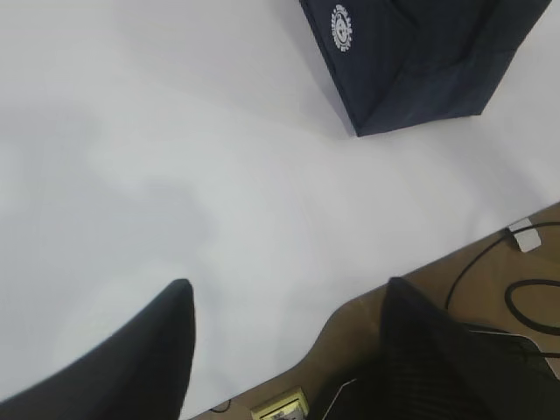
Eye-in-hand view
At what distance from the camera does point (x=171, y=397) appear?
10.0 cm.
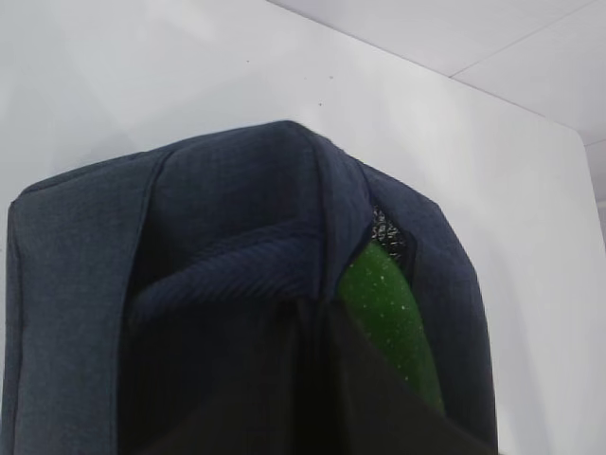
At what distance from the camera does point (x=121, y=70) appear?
32.6 cm.
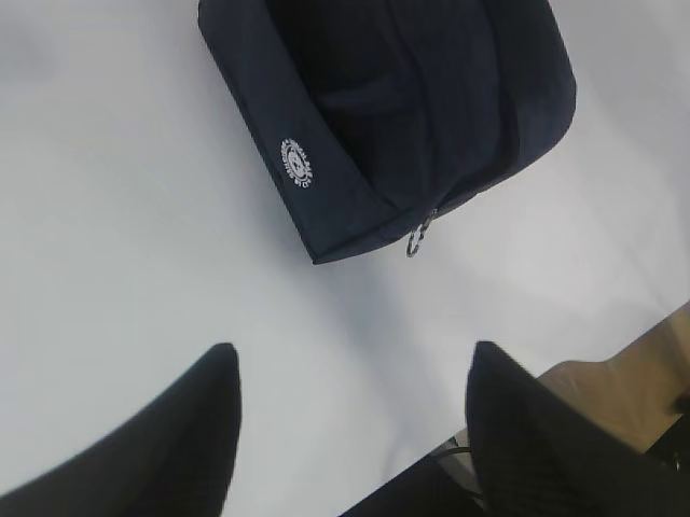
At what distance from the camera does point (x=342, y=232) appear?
35.3 cm.
